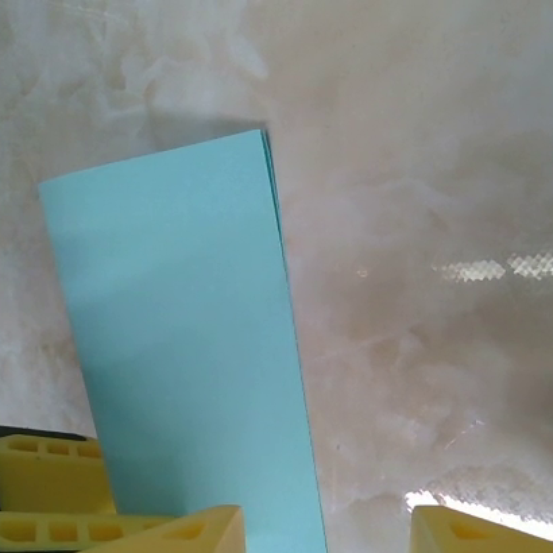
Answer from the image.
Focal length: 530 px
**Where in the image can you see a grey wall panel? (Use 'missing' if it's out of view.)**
missing

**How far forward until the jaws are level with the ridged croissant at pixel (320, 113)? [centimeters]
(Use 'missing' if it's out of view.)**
missing

**Locate the paper with one point. (Use 'missing' if it's out of view.)**
(184, 339)

